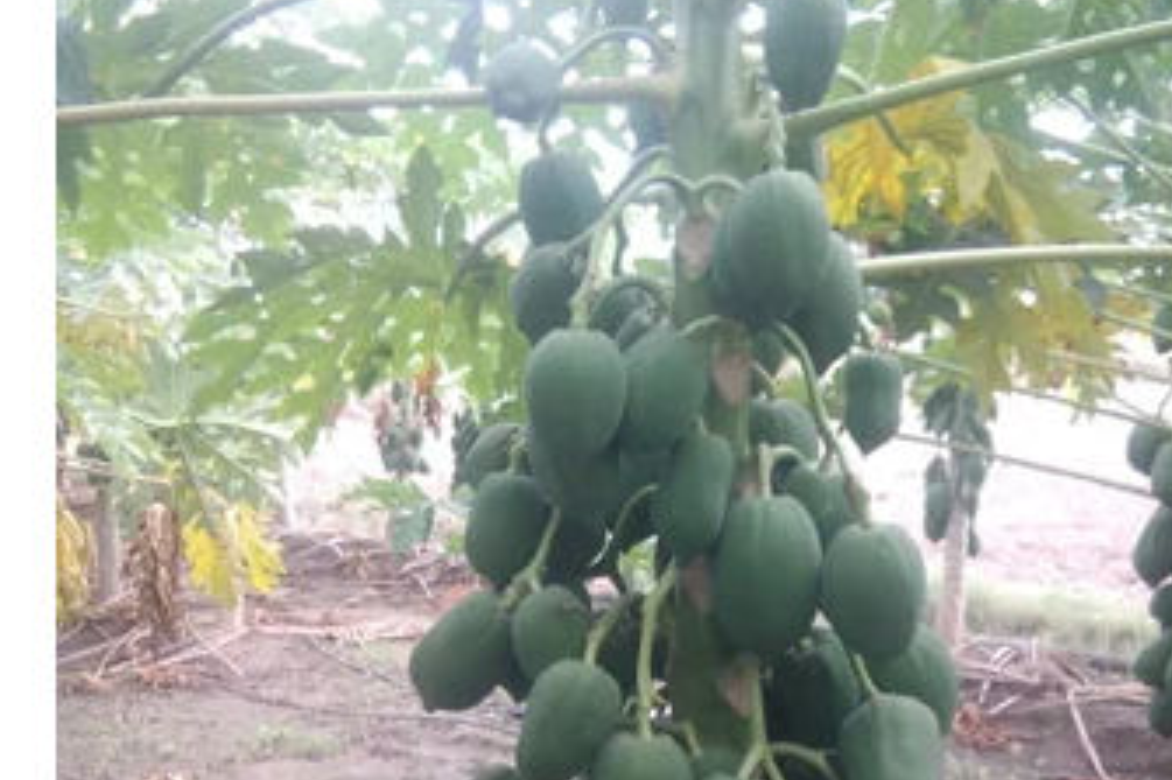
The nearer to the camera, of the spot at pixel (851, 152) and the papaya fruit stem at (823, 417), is the papaya fruit stem at (823, 417).
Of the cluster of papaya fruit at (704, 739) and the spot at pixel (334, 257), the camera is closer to the cluster of papaya fruit at (704, 739).
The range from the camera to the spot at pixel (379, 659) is 5.56 metres.
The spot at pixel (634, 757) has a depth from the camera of 1.83 metres.
